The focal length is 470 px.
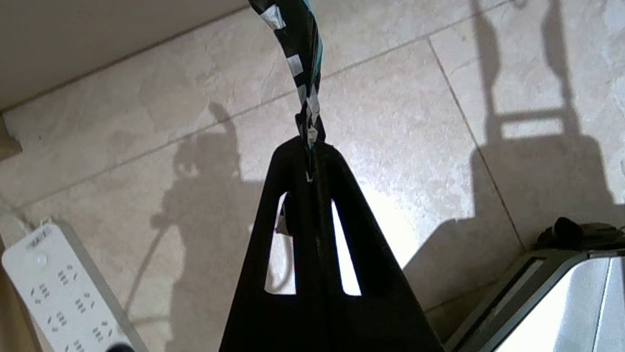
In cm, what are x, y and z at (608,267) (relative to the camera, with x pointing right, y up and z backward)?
(21.9, -6.8, -36.7)

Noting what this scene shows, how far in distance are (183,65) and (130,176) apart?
6.34 inches

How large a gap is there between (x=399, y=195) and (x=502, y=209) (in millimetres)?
133

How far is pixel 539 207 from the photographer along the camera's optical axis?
0.621m

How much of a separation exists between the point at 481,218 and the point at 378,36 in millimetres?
270

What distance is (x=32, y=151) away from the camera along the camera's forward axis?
57.2cm

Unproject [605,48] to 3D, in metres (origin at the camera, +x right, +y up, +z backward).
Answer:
(0.378, 0.165, -0.639)

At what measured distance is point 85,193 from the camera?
22.73 inches

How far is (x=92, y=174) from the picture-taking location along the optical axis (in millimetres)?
579

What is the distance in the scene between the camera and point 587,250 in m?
0.386

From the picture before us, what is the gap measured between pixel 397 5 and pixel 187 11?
0.273 metres

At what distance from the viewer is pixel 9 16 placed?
393 mm

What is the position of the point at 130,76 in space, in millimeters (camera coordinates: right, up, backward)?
(-240, 131, -588)

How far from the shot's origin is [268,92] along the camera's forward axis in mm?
604

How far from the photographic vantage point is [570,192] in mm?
625

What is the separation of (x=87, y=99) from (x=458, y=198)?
499 mm

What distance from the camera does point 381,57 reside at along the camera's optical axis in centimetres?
61.7

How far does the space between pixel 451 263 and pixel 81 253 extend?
46.9cm
